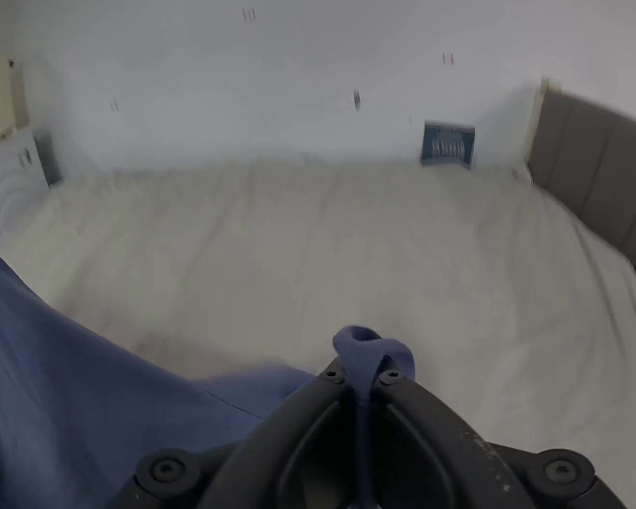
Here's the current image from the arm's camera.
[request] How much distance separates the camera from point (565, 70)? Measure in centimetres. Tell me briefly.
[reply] Estimated at 51.3 centimeters.
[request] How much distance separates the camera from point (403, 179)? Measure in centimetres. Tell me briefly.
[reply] Estimated at 68.1 centimeters.
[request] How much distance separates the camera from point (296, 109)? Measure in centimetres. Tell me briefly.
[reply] Estimated at 79.3 centimeters.
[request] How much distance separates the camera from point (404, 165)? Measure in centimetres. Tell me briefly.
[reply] Estimated at 75.7 centimeters.
